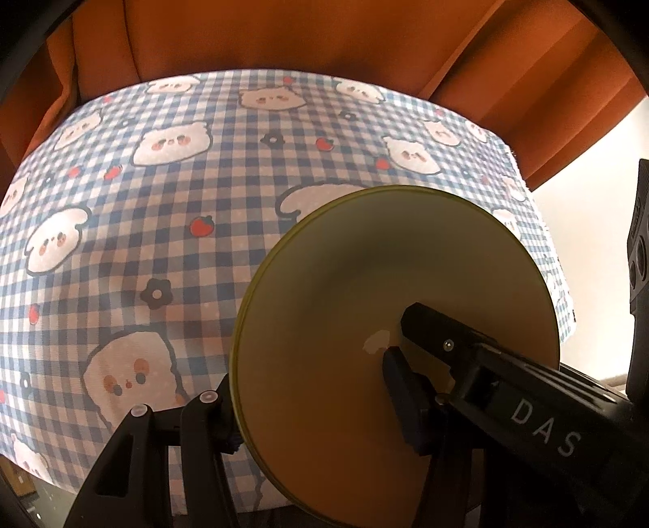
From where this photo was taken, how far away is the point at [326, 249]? 9.1 cm
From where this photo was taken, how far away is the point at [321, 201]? 24.6 cm
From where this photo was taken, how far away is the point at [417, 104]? 39.9 cm
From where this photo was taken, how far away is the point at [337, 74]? 35.3 cm
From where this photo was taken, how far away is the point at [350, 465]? 8.0 cm
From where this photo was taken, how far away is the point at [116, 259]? 16.3 cm
